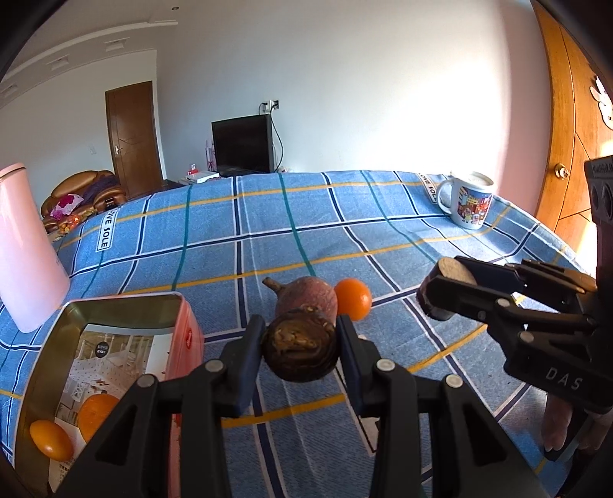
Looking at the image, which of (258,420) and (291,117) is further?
(291,117)

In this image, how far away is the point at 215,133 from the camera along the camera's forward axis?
1.741 metres

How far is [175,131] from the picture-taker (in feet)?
8.787

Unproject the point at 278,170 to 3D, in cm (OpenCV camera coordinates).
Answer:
(-15.2, -66.4, 159.6)

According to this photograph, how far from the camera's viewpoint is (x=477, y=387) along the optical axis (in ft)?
0.412

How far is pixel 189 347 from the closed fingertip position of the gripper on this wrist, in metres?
0.080

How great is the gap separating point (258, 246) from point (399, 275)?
0.178 m

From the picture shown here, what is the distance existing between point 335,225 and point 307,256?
0.284 ft

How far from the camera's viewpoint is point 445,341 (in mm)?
168

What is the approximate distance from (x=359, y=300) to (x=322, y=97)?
55.74 inches

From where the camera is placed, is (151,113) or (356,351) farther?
(151,113)

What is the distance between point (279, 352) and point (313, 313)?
26mm

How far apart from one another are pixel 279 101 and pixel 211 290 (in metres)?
1.633

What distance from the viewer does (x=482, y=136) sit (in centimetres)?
69.3

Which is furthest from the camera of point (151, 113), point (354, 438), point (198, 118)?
point (151, 113)

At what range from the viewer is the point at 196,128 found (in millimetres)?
2249

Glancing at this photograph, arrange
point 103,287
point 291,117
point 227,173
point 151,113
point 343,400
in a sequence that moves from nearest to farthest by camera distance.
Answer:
point 343,400 < point 103,287 < point 291,117 < point 227,173 < point 151,113

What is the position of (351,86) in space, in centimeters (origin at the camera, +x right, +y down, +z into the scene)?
(28.6, -97.4, 100.6)

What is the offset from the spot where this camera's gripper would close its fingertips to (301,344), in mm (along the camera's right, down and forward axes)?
(1, 1, -34)

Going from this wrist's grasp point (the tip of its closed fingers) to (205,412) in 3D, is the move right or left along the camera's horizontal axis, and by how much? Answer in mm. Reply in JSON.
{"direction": "left", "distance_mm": 27}

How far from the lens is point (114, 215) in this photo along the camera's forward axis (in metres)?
0.300

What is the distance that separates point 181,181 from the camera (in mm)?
3105

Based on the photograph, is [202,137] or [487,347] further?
[202,137]

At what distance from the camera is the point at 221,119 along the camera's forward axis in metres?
1.877

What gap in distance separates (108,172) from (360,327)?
3.807 metres

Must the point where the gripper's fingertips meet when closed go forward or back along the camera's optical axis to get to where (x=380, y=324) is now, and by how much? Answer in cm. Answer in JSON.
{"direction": "forward", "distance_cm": 6.1}

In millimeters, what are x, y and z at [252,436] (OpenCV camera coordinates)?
(-30, 109, 114)
